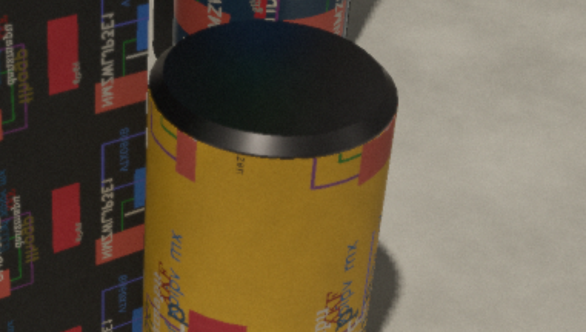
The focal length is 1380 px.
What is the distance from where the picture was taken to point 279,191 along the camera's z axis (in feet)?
1.27

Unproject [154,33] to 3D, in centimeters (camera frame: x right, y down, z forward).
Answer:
(-6.2, -5.9, 62.3)

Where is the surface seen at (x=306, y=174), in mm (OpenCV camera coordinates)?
(4, 2, 385)

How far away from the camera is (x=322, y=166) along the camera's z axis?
1.263ft

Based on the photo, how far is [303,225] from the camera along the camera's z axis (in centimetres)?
39.5

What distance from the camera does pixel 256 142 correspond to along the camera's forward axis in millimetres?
380

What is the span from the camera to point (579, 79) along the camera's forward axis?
25.27 inches

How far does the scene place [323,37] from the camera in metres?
0.43

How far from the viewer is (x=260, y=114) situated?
389 millimetres

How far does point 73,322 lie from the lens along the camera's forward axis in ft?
1.43

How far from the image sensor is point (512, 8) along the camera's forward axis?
69.5 centimetres

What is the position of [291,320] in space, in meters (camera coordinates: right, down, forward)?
(0.000, 0.047, 0.415)
